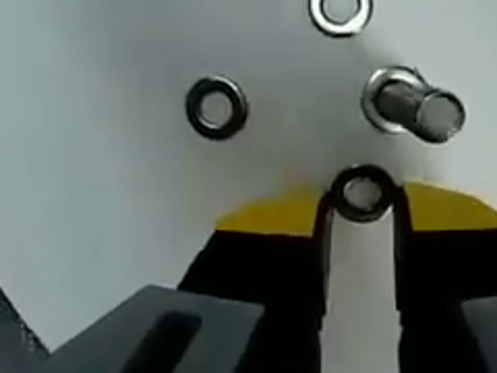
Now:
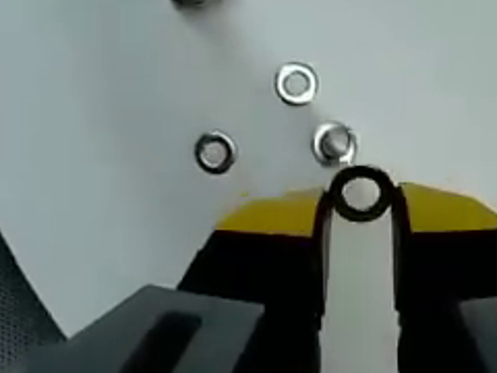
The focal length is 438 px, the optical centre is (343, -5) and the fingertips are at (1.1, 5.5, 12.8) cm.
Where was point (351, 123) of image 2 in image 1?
[416, 65]
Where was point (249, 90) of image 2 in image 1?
[270, 16]
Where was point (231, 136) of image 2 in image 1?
[238, 83]
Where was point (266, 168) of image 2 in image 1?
[289, 132]
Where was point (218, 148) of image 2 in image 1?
[221, 101]
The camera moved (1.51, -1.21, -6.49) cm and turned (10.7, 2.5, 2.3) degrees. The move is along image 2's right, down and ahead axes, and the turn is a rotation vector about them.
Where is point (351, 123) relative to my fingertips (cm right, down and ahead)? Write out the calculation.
Match in image 1: (416, 65)
Lens distortion: small
Corrected for the turn = (416, 65) rotated by (-10.7, -2.5, -2.3) degrees = (404, 149)
Shift in x = 404 - 351 = 53 px
Pixels from centre = 404 - 343 = 61 px
Depth = (focal length * move right - pixels from centre * move ahead) / shift = (438 * 1.51 - 61 * (-6.49)) / 53 = (661.38 - (-395.89)) / 53 = 1057.27 / 53 = 19.9 cm
Right of the camera ~ 0.4 cm
Down from the camera ~ 6.0 cm
From the fingertips = (right, down, depth) - fingertips = (0.4, 6.0, 19.9) - (1.1, 5.5, 12.8) = (-0.7, 0.5, 7.1) cm
Between the fingers? no
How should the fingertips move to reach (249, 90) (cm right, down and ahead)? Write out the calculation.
Match in image 1: (270, 16)
Lens distortion: too large to triangulate
Estimated depth ~ 19.5 cm
Right of the camera = (x - centre x) * depth / focal length = (249 - 343) * 19.5 / 438 = -4.2 cm
Down from the camera = (y - centre y) * depth / focal length = (90 - (-5)) * 19.5 / 438 = 4.2 cm
From the fingertips = (right, down, depth) - fingertips = (-4.2, 4.2, 19.5) - (1.1, 5.5, 12.8) = (-5.3, -1.3, 6.7) cm
Between the fingers? no
